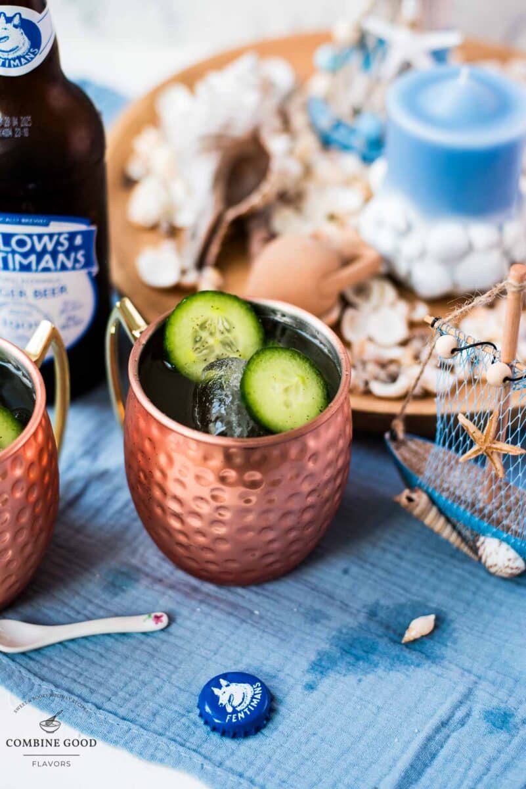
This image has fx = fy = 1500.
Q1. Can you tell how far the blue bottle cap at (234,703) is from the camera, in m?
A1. 0.62 m

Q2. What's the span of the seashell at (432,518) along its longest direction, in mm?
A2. 47 mm

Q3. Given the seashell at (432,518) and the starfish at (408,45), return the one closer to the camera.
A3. The seashell

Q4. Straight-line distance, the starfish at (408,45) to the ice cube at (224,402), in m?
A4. 0.34 m

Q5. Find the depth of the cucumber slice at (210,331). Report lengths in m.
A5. 0.64 m

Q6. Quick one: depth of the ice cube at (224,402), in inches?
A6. 25 in

